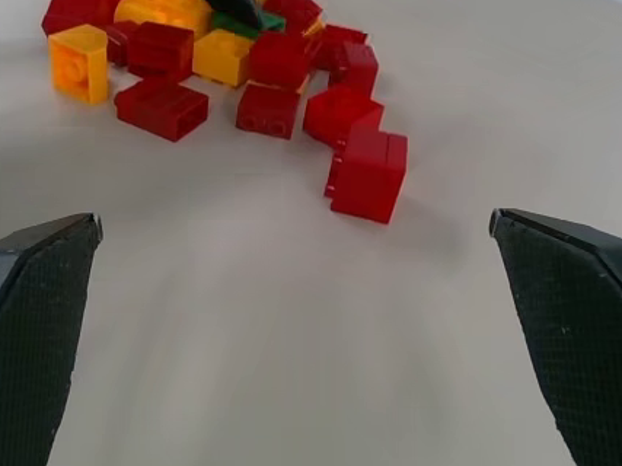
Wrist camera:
**Could you tell me how far apart the spot at (127, 462) and the spot at (126, 42) really are? Roughly is fine. Answer in a sentence.**
The Euclidean distance from the spot at (127, 462) to the spot at (126, 42) measures 24 cm.

**What's the z-distance of the spot at (376, 232) from the camera? Roughly is fine. Answer in a sentence.**
From the viewpoint of this photo, the spot at (376, 232) is 26 cm away.

**Which is the more distant of the spot at (127, 462) and the spot at (126, 42)? Answer in a sentence.**
Between the spot at (127, 462) and the spot at (126, 42), the greater distance from the camera belongs to the spot at (126, 42).

**Next, the distance between the spot at (63, 396) and the spot at (376, 232). Roughly is fine. Answer in a sentence.**
The Euclidean distance from the spot at (63, 396) to the spot at (376, 232) measures 19 cm.

**How far are the spot at (12, 319) and the spot at (619, 255) from each other? Roughly is fine. Answer in a sentence.**
The estimated distance from the spot at (619, 255) to the spot at (12, 319) is 8 cm.

